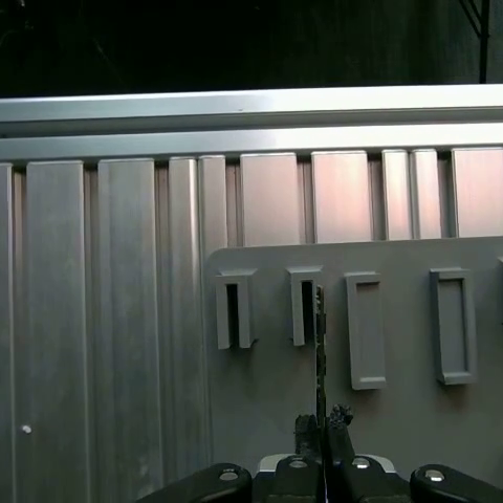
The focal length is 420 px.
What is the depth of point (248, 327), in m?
0.20
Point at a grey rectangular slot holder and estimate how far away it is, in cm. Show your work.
Position in the image: (455, 345)
Edge pixels: (451, 268), (456, 383)
Size in pixels = √((456 - 451)² + (383 - 268)²) = 115 px
Actual size ≈ 5.9 cm
Distance from the camera = focal length × actual size / size in pixels = 420 × 5.9 / 115 = 21.5 cm
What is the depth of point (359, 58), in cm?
108.6
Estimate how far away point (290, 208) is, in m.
0.23
